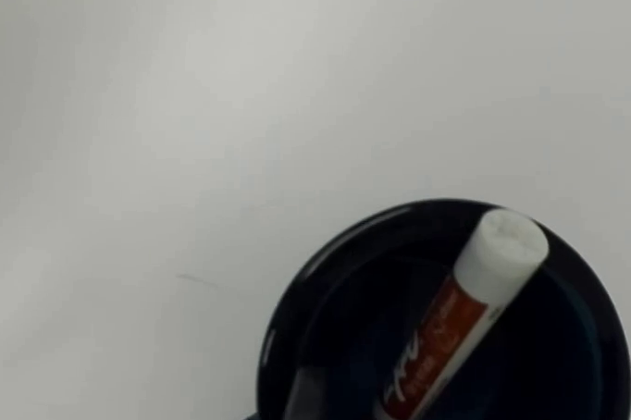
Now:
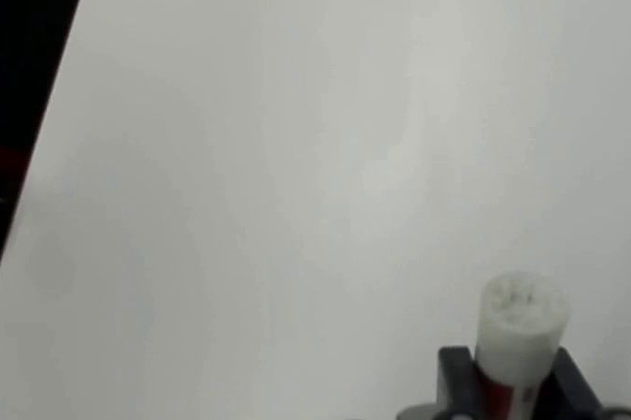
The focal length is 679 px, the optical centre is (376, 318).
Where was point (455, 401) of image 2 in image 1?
on the gripper
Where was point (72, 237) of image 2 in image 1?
out of view
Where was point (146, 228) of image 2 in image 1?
out of view
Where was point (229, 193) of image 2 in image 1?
out of view
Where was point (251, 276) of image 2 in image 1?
out of view
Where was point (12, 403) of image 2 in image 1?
out of view
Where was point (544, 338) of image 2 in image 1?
moved
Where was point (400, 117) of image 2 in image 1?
out of view
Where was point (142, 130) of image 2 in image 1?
out of view
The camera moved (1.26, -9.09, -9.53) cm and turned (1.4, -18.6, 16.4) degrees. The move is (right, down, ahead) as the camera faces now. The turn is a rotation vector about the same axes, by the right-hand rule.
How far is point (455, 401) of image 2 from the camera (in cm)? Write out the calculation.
Match in image 1: it moves with the camera, so can't triangulate
Depth ≈ 13.9 cm
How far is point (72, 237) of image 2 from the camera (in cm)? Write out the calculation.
Match in image 1: out of view, so can't triangulate
Depth ≈ 38.2 cm
